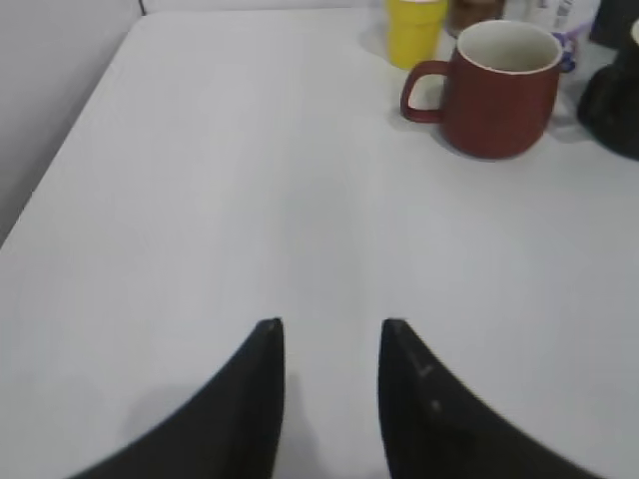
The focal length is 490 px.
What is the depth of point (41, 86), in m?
0.469
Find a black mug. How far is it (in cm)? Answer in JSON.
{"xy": [609, 105], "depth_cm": 38.5}
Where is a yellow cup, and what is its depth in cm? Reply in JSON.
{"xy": [415, 20], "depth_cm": 45.9}
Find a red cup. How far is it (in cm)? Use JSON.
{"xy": [517, 105], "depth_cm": 36.6}
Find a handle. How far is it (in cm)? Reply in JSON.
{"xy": [433, 67], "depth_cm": 39.1}
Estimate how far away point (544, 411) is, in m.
0.272
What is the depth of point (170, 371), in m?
0.296
